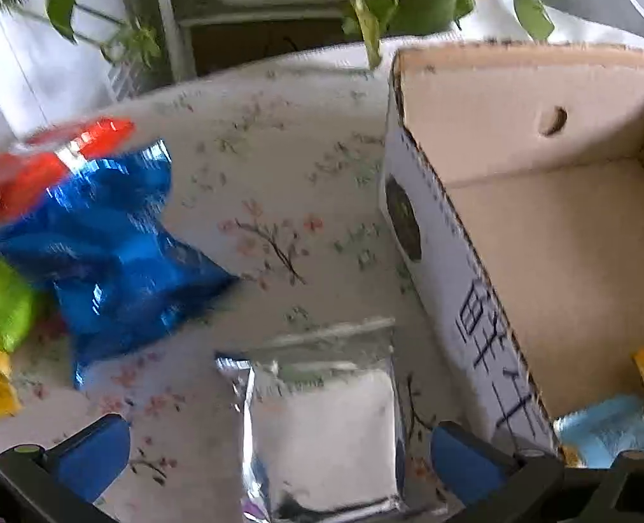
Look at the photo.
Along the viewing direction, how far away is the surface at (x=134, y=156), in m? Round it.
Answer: 0.19
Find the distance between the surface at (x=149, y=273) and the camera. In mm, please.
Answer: 169
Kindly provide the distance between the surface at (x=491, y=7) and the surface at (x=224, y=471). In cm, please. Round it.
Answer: 41
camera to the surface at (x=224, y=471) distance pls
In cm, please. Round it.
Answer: 17
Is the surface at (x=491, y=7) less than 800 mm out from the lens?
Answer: Yes.
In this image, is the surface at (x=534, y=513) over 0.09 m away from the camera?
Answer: No.
